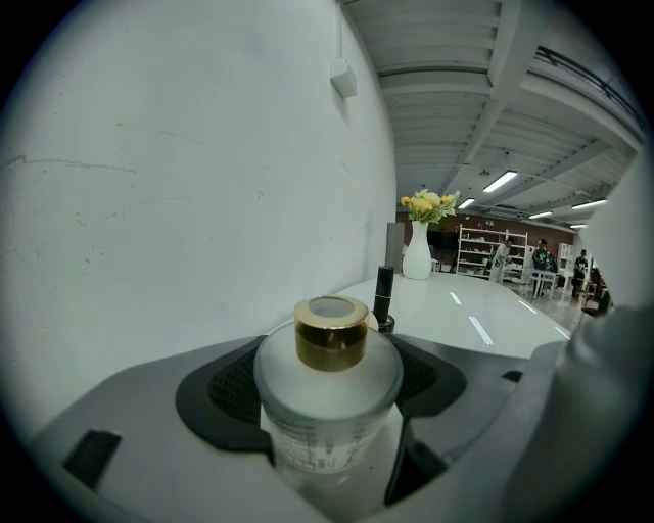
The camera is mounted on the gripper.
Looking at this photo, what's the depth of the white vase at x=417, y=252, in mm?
487 millimeters
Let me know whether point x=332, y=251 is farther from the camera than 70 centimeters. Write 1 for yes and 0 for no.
0
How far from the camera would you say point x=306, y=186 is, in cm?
23.6 centimeters
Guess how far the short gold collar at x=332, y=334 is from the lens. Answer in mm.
57 millimeters
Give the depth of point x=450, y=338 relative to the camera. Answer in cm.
17.7 centimeters
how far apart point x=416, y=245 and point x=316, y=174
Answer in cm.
41.7 centimeters
